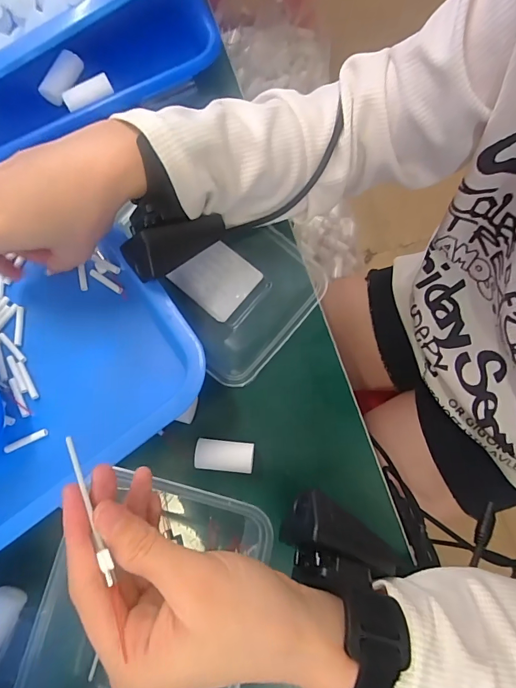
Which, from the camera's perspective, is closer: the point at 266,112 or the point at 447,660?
the point at 447,660

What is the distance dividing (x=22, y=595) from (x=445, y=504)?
42.9cm

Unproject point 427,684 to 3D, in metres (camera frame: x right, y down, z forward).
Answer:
(0.080, 0.161, 0.189)

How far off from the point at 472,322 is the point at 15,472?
0.421m

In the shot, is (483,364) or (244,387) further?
(483,364)

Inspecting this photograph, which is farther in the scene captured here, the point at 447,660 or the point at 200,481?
the point at 200,481

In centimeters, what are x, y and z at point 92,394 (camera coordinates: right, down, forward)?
(-11.8, 3.6, 28.8)

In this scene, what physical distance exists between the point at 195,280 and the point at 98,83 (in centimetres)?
18.4

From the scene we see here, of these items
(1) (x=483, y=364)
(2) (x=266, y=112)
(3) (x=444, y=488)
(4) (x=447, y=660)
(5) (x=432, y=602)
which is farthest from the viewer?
(3) (x=444, y=488)

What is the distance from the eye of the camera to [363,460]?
293mm

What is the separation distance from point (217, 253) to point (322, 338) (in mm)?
106

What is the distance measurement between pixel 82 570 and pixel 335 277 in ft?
2.221

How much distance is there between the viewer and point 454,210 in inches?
13.33

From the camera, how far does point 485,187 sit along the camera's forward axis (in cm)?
30.3

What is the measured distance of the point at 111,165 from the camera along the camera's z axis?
0.225 metres

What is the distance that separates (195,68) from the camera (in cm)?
32.9

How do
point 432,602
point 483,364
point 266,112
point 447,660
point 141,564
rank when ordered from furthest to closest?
point 483,364 > point 266,112 > point 432,602 > point 447,660 > point 141,564

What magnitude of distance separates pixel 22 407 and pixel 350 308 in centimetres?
39.4

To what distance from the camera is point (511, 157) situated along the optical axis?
0.895ft

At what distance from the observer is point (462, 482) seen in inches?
23.91

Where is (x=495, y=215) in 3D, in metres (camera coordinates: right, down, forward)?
(0.194, -0.104, 0.327)

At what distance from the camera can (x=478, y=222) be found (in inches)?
13.42

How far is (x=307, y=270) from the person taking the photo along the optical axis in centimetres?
31.7
